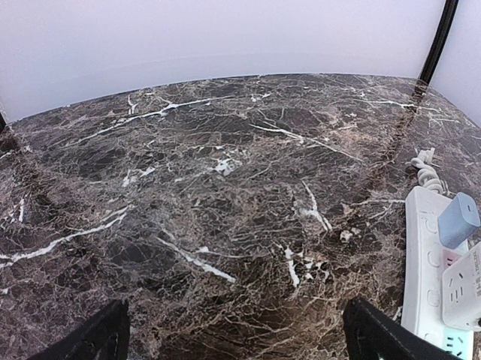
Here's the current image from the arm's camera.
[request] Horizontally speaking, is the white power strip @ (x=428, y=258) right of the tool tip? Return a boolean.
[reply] true
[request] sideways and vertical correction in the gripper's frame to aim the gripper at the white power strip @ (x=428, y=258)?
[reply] right 18.5 cm, down 5.9 cm
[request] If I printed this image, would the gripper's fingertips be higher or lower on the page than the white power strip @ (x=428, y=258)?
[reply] lower
